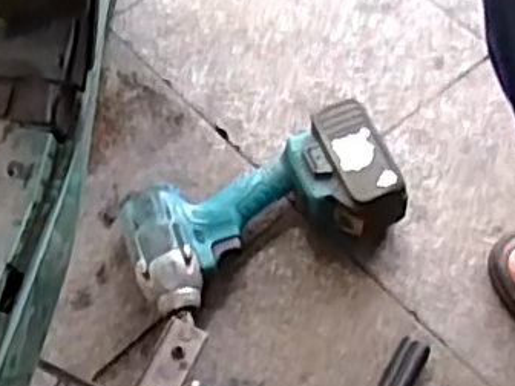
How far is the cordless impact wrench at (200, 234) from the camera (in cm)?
80.0
